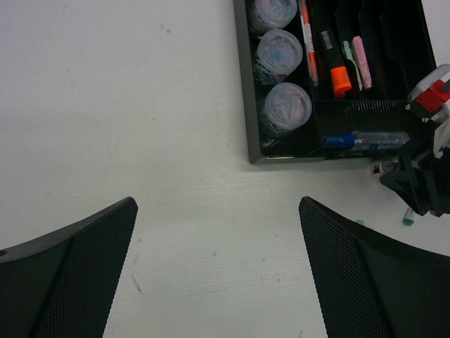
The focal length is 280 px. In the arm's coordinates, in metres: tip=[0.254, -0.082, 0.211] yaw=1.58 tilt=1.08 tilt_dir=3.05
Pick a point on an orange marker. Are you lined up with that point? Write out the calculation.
Orange marker: pixel (339, 74)
Where the gripper would land, going straight down: (189, 227)
Gap right in the image ~ 0.201 m
Gap up in the image ~ 0.213 m
Image right, in the arm's axes = (cos(yaw), sin(yaw)) = (cos(1.58), sin(1.58)) = (-0.009, 1.000)
Image up, in the arm's axes = (-sin(yaw), cos(yaw)) = (-1.000, -0.009)
Move = gap right * image right + gap up * image up = 0.201 * (-0.009, 1.000) + 0.213 * (-1.000, -0.009) = (-0.215, 0.199) m
New position = tip + move = (0.254, -0.082) + (-0.215, 0.199) = (0.039, 0.117) m
Distance to move = sqrt((-0.215)**2 + 0.199**2) = 0.293 m
Lined up (within 0.02 m)? 0.293 >= 0.02, so no
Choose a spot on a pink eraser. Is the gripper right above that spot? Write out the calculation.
Pink eraser: pixel (362, 63)
Where the gripper would land, going straight down: (189, 227)
Gap right in the image ~ 0.252 m
Gap up in the image ~ 0.248 m
Image right, in the arm's axes = (cos(yaw), sin(yaw)) = (cos(1.58), sin(1.58)) = (-0.009, 1.000)
Image up, in the arm's axes = (-sin(yaw), cos(yaw)) = (-1.000, -0.009)
Move = gap right * image right + gap up * image up = 0.252 * (-0.009, 1.000) + 0.248 * (-1.000, -0.009) = (-0.250, 0.250) m
New position = tip + move = (0.254, -0.082) + (-0.250, 0.250) = (0.004, 0.168) m
Distance to move = sqrt((-0.250)**2 + 0.250**2) = 0.354 m
Lined up (within 0.02 m)? 0.354 >= 0.02, so no
